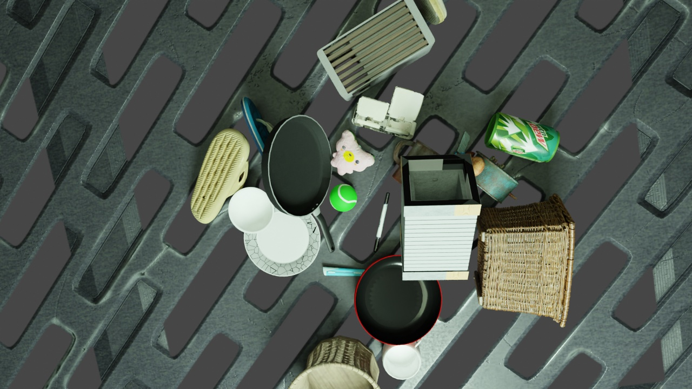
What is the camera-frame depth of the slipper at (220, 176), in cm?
118.8
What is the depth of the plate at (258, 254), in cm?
122.2
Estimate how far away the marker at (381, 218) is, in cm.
120.1
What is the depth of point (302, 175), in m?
1.120
